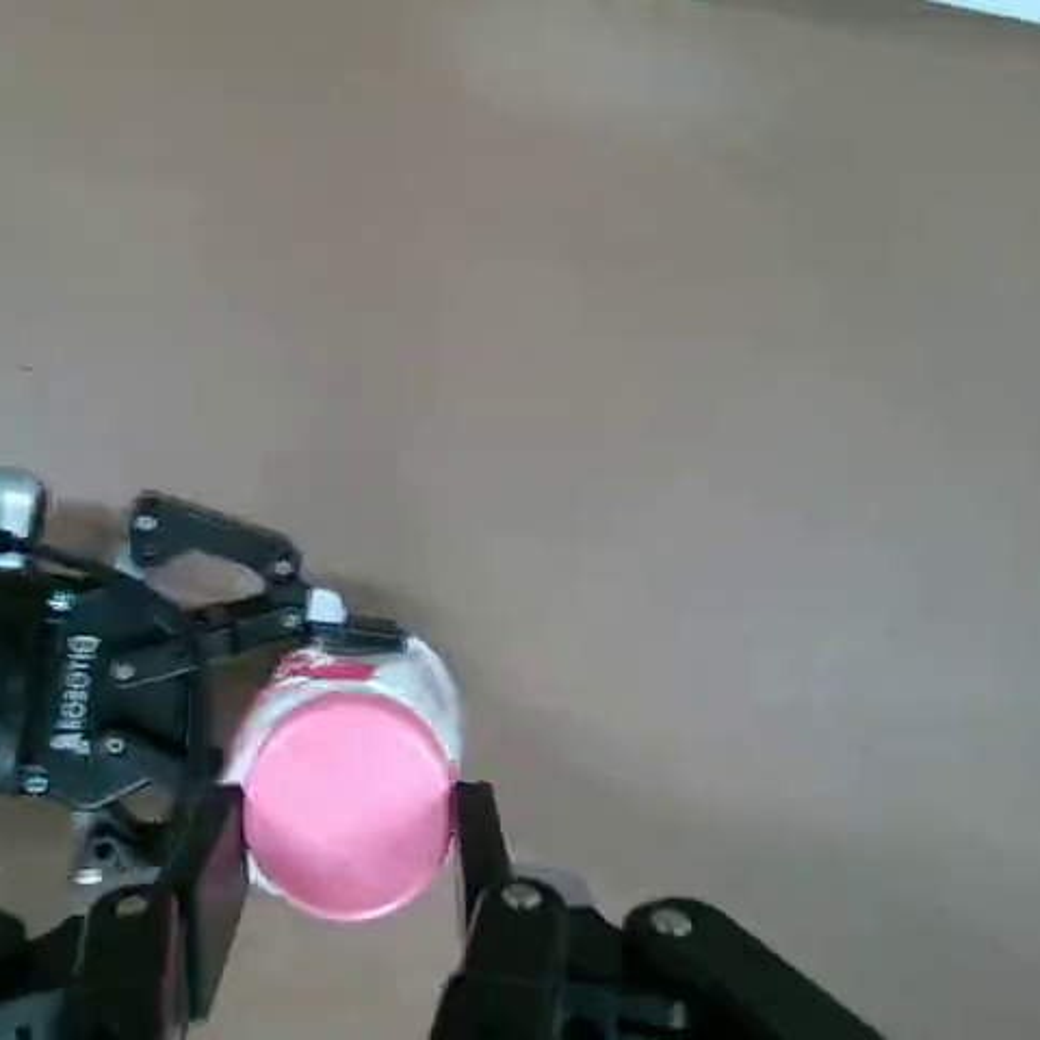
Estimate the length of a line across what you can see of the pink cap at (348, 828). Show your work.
Real span ≈ 3.9 cm
Edge pixels: (348, 694), (348, 919)
Apparent span = 919 − 694 = 225 px
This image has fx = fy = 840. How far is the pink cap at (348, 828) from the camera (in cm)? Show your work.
Distance from the camera = focal length × real span / apparent span = 840 × 3.9 / 225 = 14.6 cm
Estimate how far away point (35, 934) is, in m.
0.358
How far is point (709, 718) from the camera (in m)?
0.372
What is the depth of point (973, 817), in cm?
36.6
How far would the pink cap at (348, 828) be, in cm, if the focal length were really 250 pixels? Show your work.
Distance from the camera = focal length × real span / apparent span = 250 × 3.9 / 225 = 4.3 cm
